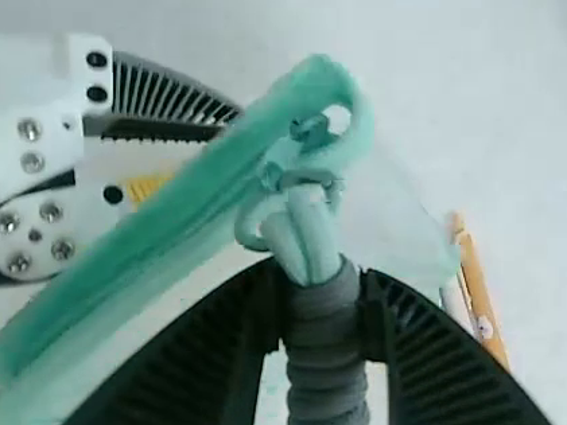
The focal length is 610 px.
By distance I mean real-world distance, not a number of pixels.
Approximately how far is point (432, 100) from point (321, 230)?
0.298 metres

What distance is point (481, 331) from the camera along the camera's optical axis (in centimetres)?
36.3

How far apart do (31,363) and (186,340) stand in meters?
0.103

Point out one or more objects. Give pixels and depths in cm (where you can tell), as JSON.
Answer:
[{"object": "cord", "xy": [325, 362]}, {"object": "orange pencil", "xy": [478, 288], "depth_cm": 36.9}]

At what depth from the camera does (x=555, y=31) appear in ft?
1.411

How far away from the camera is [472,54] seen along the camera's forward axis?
0.414 metres

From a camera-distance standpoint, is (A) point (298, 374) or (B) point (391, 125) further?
(B) point (391, 125)

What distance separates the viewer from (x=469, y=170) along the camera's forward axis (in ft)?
1.281

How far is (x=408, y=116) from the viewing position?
1.292 ft

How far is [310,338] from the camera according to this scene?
12.7cm

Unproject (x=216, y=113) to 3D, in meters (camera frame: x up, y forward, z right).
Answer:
(0.036, 0.224, -0.025)

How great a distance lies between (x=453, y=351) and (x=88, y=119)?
13.9 centimetres

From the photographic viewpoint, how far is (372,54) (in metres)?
0.402

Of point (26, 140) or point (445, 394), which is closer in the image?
point (445, 394)

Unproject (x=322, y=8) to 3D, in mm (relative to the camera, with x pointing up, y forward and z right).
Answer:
(138, 405, 26)

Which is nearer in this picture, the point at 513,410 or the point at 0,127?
the point at 513,410

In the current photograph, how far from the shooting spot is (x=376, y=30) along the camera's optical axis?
1.336 ft

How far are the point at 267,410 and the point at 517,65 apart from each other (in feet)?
0.943
